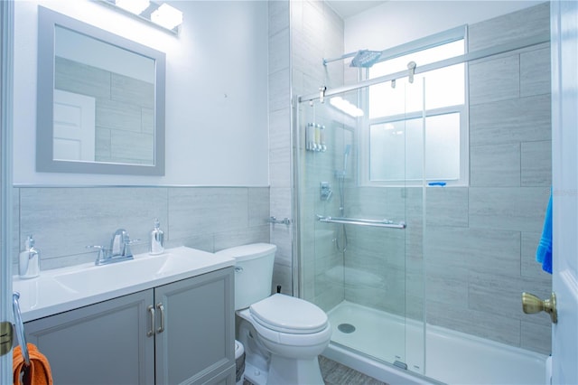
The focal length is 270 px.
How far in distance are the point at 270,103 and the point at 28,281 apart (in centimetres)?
178

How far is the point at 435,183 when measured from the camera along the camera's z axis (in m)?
2.16

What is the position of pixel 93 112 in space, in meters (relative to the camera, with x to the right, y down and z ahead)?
(-0.94, -0.38, 1.30)

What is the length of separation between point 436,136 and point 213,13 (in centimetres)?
192

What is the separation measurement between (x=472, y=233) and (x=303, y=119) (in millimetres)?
1523

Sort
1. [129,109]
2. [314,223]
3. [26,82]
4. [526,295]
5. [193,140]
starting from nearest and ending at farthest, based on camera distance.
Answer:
1. [526,295]
2. [26,82]
3. [129,109]
4. [193,140]
5. [314,223]

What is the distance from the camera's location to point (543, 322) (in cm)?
176

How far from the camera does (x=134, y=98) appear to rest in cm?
144

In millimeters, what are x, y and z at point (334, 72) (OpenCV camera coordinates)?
(433, -1135, 2586)

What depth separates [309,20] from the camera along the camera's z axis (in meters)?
2.26

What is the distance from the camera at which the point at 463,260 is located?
205 cm

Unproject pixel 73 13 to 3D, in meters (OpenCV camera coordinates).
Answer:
(-0.98, -0.82, 1.24)

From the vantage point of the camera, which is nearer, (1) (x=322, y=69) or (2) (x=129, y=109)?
(2) (x=129, y=109)

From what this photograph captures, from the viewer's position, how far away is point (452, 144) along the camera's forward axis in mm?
2158

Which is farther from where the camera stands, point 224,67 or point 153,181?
point 224,67

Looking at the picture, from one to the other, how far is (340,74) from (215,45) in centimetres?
131

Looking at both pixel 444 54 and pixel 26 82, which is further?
pixel 444 54

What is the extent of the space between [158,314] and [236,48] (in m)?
1.77

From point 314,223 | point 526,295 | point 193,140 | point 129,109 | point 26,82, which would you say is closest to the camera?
point 526,295

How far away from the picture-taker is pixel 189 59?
1.68 meters

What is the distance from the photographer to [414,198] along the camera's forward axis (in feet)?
5.99

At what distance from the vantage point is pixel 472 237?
2010mm

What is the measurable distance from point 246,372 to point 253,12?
257 centimetres
